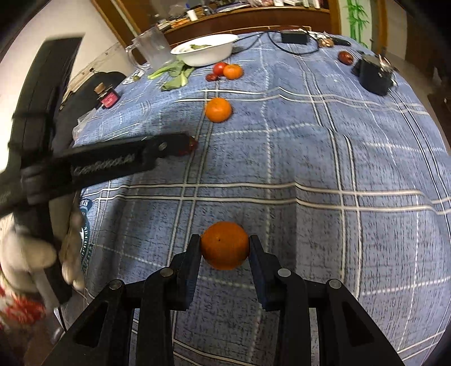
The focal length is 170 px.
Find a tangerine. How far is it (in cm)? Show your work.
Location: (224, 243)
Edge pixels: (200, 245), (249, 245)
Size in pixels = 249 - 200 = 49 px
Real size ~ 3.1 cm
Distance = focal length * real size / size in pixels = 170 * 3.1 / 49 = 10.8 cm
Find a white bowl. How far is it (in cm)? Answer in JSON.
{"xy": [218, 51], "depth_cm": 26.3}
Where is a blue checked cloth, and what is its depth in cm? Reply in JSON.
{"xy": [338, 176], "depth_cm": 13.1}
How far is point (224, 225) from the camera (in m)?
0.112
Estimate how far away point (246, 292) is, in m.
0.117
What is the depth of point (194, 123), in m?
0.221
